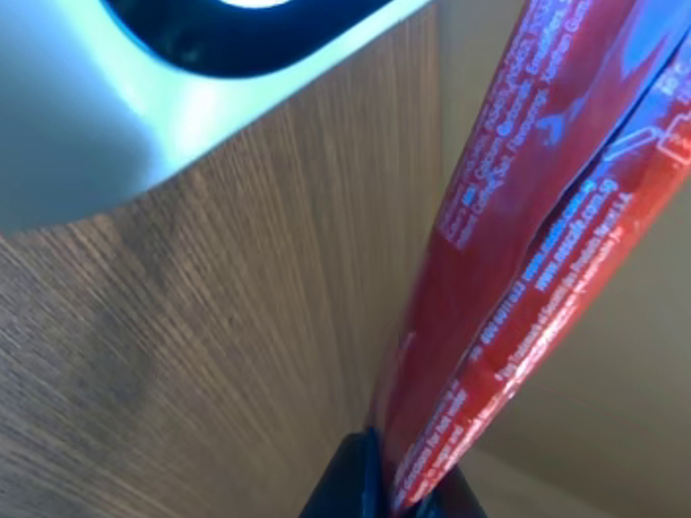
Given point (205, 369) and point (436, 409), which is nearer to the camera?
point (436, 409)

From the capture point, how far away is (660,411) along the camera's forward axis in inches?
16.73

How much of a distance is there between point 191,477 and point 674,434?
1.147 feet

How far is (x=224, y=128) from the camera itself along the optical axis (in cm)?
6.5

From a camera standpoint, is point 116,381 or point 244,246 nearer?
point 116,381

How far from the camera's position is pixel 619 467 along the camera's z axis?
52.1 cm

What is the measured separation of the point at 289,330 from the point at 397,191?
95mm

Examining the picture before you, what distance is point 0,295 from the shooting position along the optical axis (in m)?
0.134

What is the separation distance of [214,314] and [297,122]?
68 millimetres

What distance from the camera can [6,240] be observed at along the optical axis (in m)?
0.129

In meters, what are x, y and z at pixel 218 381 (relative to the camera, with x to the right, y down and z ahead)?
(-0.044, 0.043, 0.231)

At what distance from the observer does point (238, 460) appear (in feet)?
0.907

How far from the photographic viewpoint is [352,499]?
7.3 centimetres

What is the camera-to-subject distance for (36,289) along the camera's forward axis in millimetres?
141

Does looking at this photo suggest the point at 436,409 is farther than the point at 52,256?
No

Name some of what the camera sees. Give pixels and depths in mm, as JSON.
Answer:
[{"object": "red packet", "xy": [597, 173], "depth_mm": 53}, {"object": "white scanner", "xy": [6, 75], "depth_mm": 50}]

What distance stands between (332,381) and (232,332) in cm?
13.0

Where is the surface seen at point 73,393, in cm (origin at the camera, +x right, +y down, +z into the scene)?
(-6.8, 3.3, 16.6)
